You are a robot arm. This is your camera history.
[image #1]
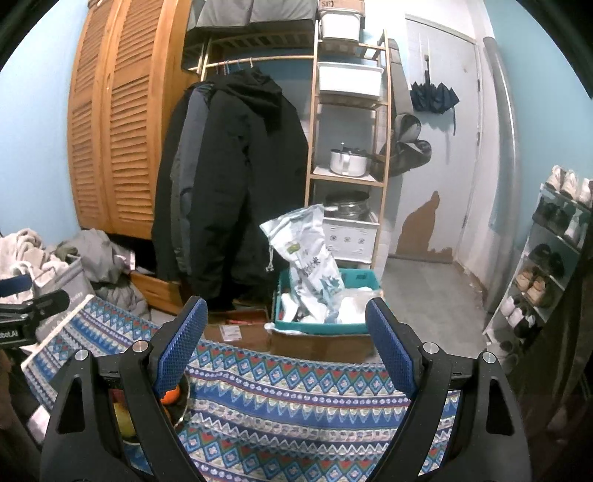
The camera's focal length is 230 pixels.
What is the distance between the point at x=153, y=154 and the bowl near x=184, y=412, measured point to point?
about 77.7 centimeters
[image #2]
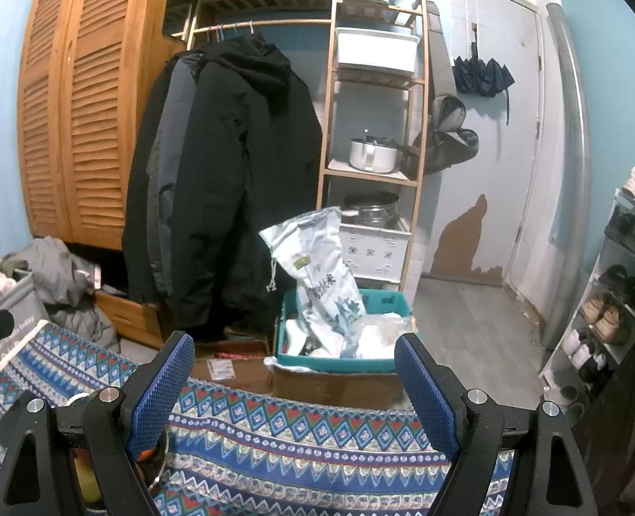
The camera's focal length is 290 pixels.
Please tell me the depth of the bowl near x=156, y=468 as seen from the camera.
about 28.5 centimeters
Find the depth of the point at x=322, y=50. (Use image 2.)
about 87.9 centimeters
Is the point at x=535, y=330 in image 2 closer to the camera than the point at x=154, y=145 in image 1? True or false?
false
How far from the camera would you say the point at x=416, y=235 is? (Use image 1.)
about 157.3 centimeters
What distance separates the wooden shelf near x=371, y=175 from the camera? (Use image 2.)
about 79.0 centimeters
